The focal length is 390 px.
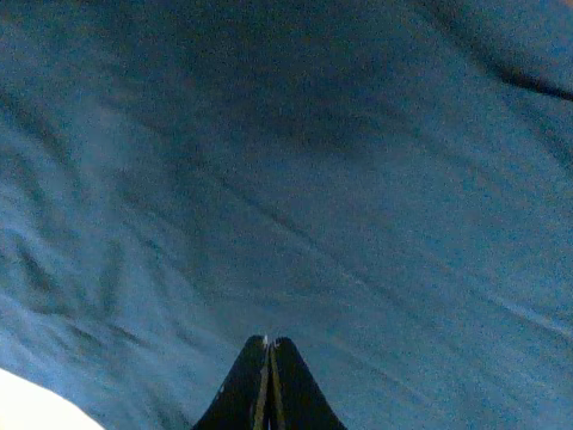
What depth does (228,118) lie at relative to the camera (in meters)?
0.201

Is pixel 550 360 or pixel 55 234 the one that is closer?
pixel 550 360

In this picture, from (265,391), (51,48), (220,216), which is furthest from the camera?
(51,48)

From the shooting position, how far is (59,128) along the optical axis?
243 millimetres

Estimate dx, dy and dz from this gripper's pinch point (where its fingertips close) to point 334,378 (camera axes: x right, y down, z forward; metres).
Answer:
(0.028, 0.046, 0.098)

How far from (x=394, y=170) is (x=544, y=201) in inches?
2.33

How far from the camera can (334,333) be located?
0.626 ft

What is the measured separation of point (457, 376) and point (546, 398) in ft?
0.108

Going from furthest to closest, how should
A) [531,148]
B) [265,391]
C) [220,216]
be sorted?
[220,216] → [531,148] → [265,391]

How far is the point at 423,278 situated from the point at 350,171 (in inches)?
2.29

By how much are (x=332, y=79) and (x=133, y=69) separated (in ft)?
0.389

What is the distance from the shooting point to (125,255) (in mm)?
232

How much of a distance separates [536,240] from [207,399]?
0.185 m

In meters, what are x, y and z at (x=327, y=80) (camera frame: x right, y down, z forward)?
(0.019, -0.063, 0.183)

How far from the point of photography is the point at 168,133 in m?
0.215

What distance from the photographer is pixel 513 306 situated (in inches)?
6.46

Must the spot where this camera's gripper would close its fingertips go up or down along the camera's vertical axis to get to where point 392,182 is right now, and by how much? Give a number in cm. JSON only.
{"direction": "up", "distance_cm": 4.9}

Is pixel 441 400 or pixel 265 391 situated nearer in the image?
pixel 265 391

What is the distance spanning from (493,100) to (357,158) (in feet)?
0.194

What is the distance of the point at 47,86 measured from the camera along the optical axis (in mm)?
243

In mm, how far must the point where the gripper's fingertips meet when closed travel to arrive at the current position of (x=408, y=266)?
102

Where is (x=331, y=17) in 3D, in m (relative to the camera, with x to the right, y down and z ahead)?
(0.021, -0.092, 0.180)

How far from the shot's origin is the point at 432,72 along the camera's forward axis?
0.167 m

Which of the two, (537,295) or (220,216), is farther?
(220,216)

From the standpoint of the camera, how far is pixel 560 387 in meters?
0.161

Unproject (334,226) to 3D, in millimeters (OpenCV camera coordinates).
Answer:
(23, 5, 187)

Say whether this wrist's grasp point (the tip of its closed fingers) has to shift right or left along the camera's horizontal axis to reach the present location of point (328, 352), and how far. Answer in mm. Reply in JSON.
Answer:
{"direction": "right", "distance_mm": 25}
